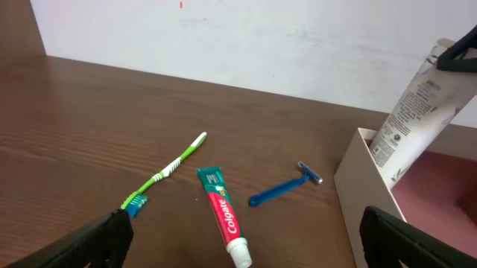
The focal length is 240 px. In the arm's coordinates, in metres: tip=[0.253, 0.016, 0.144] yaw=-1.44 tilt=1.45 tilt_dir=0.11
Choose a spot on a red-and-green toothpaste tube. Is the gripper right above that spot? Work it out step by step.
Red-and-green toothpaste tube: pixel (209, 174)
Where the gripper would land: below the picture
Offset right in the picture ≈ -0.017 m
Offset up in the picture ≈ 0.182 m
Picture right, in the arm's axes = (cos(yaw), sin(yaw)) = (cos(-1.44), sin(-1.44)) = (0.130, -0.991)
Picture up, in the arm's axes = (-sin(yaw), cos(yaw)) = (0.991, 0.130)
Move = offset right × picture right + offset up × picture up = -0.017 × (0.130, -0.991) + 0.182 × (0.991, 0.130) = (0.178, 0.041) m
New position = tip + move = (0.253, 0.016) + (0.178, 0.041) = (0.431, 0.057) m
Length of the move = √(0.178² + 0.041²) = 0.183 m
Lined up (within 0.02 m)? 0.183 ≥ 0.02, so no
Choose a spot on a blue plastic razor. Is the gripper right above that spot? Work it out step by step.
Blue plastic razor: pixel (270, 193)
Where the gripper would land: below the picture
Offset right in the picture ≈ 0.066 m
Offset up in the picture ≈ 0.162 m
Picture right, in the arm's axes = (cos(yaw), sin(yaw)) = (cos(-1.44), sin(-1.44)) = (0.130, -0.991)
Picture up, in the arm's axes = (-sin(yaw), cos(yaw)) = (0.991, 0.130)
Move = offset right × picture right + offset up × picture up = 0.066 × (0.130, -0.991) + 0.162 × (0.991, 0.130) = (0.169, -0.044) m
New position = tip + move = (0.253, 0.016) + (0.169, -0.044) = (0.422, -0.028) m
Length of the move = √(0.169² + (-0.044)²) = 0.175 m
Lined up (within 0.02 m)? 0.175 ≥ 0.02, so no
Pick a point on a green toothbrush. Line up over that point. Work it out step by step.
Green toothbrush: pixel (136, 200)
Where the gripper would land: below the picture
Offset right in the picture ≈ -0.096 m
Offset up in the picture ≈ 0.130 m
Picture right, in the arm's axes = (cos(yaw), sin(yaw)) = (cos(-1.44), sin(-1.44)) = (0.130, -0.991)
Picture up, in the arm's axes = (-sin(yaw), cos(yaw)) = (0.991, 0.130)
Move = offset right × picture right + offset up × picture up = -0.096 × (0.130, -0.991) + 0.130 × (0.991, 0.130) = (0.116, 0.112) m
New position = tip + move = (0.253, 0.016) + (0.116, 0.112) = (0.369, 0.128) m
Length of the move = √(0.116² + 0.112²) = 0.161 m
Lined up already (within 0.02 m)? 0.161 ≥ 0.02, so no
